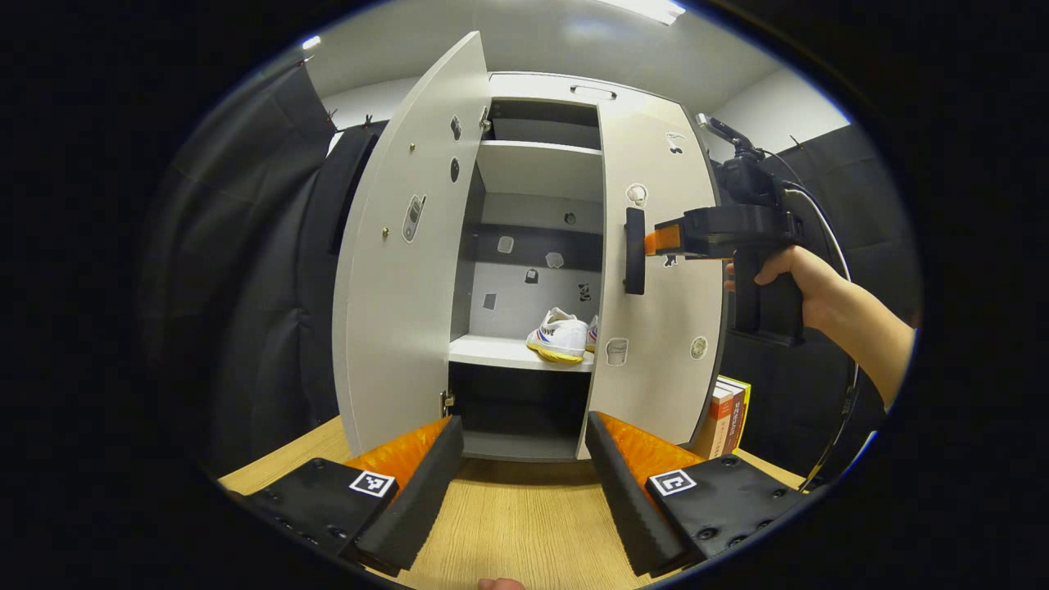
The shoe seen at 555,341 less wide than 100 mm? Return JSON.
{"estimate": true}
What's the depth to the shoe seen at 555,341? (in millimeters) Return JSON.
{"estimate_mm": 397}
